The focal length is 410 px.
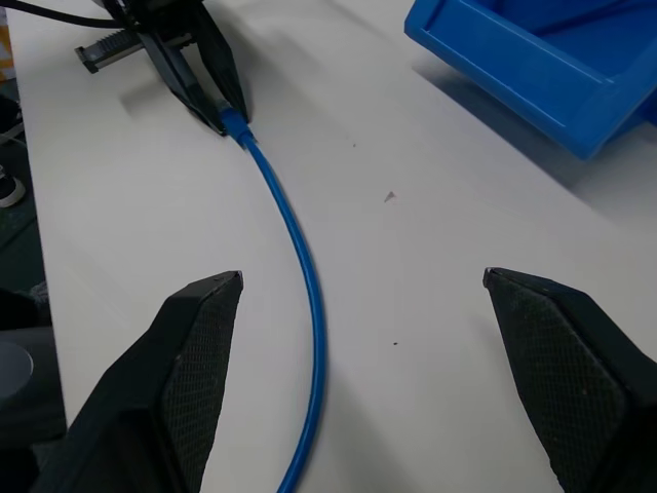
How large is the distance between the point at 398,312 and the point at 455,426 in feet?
0.151

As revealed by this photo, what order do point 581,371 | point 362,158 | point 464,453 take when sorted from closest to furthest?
point 581,371 → point 464,453 → point 362,158

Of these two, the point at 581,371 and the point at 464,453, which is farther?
the point at 464,453

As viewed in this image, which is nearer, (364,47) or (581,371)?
(581,371)

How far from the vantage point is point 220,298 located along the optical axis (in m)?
0.087

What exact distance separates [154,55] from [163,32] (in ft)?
0.049

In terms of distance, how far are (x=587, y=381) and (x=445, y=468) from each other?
84 millimetres

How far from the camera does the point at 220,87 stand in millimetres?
242

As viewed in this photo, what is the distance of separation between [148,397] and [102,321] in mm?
146

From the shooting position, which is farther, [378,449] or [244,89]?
[244,89]

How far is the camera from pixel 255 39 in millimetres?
281

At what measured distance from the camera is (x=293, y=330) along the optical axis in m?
0.166

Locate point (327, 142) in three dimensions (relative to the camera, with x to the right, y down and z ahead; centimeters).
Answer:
(0.2, -5.6, 21.9)

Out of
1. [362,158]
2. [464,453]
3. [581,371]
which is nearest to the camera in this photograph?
[581,371]

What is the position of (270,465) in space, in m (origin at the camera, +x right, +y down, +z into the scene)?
(-0.019, 0.076, 0.140)

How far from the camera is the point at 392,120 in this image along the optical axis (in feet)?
0.726

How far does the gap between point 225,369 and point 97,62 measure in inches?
9.20

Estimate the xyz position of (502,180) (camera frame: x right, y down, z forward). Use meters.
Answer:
(0.085, -0.031, 0.191)

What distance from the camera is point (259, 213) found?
0.656ft

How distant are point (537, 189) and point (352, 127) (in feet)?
0.323

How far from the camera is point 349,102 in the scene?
9.21 inches

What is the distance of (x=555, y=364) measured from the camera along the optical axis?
0.072m

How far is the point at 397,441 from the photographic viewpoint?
0.138 m
